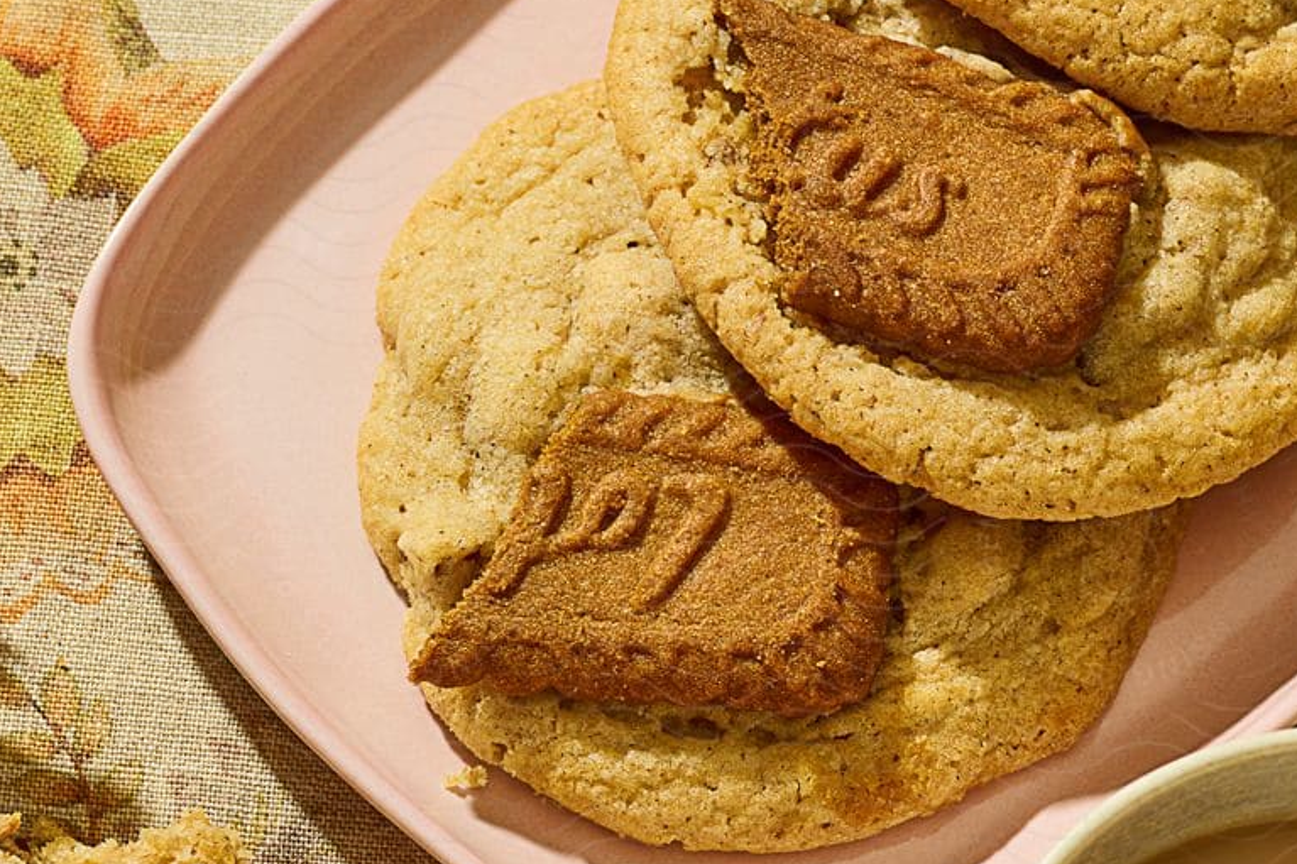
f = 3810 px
The camera depth at the spot at pixel 283,700 is 16.8 inches.
From the lens, the baked cookie with biscuit on top at 692,543 is about 16.3 inches away.
The distance between the camera and the spot at pixel 1000,281 comes out to 15.9 inches.
